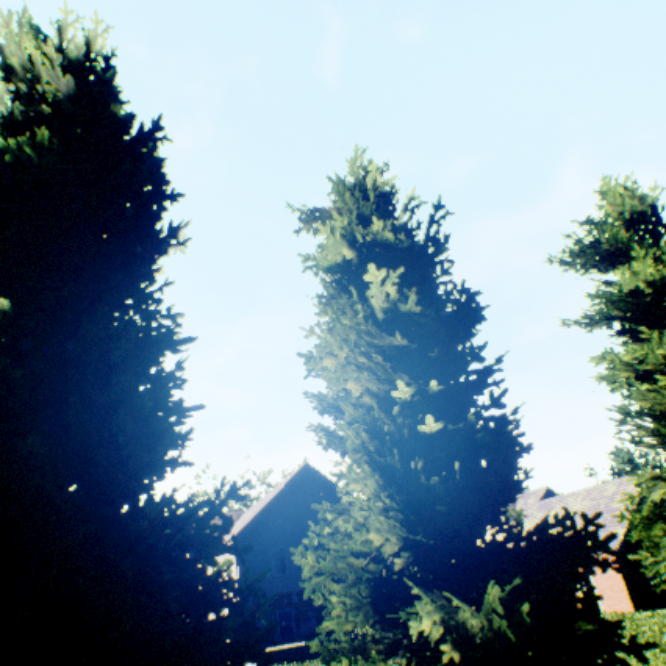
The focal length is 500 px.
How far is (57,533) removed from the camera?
470 centimetres

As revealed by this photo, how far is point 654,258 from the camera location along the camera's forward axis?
15.1m

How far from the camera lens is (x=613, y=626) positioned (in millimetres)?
7639

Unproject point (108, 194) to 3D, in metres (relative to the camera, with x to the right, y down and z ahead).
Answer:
(-3.04, -1.84, 6.82)

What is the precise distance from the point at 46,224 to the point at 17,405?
246cm

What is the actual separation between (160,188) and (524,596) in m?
8.07

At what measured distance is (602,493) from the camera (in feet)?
113

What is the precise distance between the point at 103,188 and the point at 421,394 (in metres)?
5.65

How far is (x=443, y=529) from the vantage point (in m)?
7.88

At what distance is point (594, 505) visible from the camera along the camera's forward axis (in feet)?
111

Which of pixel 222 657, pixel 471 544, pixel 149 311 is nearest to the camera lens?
pixel 222 657

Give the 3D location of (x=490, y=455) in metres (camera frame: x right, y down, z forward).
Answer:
(2.50, 1.99, 8.01)

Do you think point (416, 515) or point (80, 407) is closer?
point (80, 407)

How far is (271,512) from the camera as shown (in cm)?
3064

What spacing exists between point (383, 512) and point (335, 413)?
2089 millimetres

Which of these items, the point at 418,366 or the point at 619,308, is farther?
the point at 619,308

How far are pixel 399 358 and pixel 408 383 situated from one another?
2.13 ft

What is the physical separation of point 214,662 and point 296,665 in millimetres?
23363

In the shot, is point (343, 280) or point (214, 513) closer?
point (214, 513)

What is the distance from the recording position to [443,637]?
24.2 feet

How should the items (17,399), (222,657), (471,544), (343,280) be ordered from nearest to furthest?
(222,657) → (17,399) → (471,544) → (343,280)

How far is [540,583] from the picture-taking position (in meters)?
7.45

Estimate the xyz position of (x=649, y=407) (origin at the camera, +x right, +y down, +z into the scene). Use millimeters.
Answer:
(8602, 2099, 14136)
